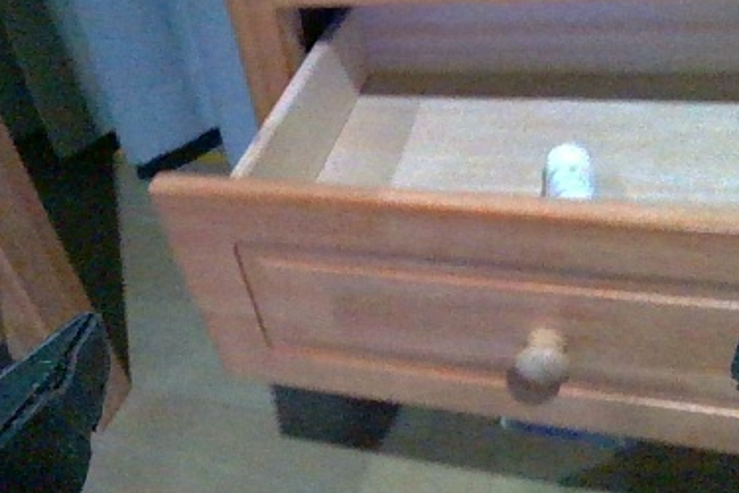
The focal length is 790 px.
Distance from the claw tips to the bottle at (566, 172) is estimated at 13.4 inches.
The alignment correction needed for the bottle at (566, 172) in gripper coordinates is 4.3 inches right and 5.4 inches down.
